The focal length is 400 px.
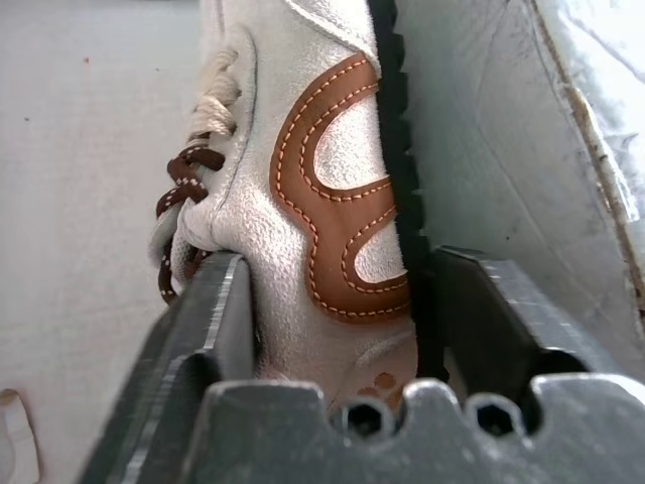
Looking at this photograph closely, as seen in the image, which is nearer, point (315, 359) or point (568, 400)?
point (568, 400)

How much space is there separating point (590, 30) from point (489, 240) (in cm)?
4.7

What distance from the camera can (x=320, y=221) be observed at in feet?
0.299

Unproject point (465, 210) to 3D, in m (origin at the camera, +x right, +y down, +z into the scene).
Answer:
(0.038, -0.008, 0.102)

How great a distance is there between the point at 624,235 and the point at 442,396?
4.5 cm

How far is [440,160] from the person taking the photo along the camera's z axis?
0.108 metres

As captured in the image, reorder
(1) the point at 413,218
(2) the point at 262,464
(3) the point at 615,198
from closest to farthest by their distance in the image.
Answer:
(2) the point at 262,464 < (3) the point at 615,198 < (1) the point at 413,218

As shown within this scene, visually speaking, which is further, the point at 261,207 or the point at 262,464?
the point at 261,207

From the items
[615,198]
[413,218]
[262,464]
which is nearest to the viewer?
[262,464]

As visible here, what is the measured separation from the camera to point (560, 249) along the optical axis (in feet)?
0.262

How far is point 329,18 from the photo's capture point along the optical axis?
0.099m

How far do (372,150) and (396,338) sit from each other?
4.5cm

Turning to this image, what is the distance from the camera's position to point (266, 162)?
0.309 feet

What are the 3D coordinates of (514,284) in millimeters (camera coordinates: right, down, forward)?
(37, 8, 75)

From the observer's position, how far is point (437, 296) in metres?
0.096

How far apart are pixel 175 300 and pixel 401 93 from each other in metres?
0.074

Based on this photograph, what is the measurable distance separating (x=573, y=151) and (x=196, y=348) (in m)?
0.078

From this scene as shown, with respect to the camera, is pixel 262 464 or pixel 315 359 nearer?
pixel 262 464

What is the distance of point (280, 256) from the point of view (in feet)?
0.293

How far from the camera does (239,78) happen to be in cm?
10.6

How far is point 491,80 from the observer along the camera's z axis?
9.2 cm

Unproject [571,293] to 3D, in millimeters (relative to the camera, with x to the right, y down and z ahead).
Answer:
(51, 11, 79)

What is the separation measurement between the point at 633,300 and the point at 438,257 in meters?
0.038
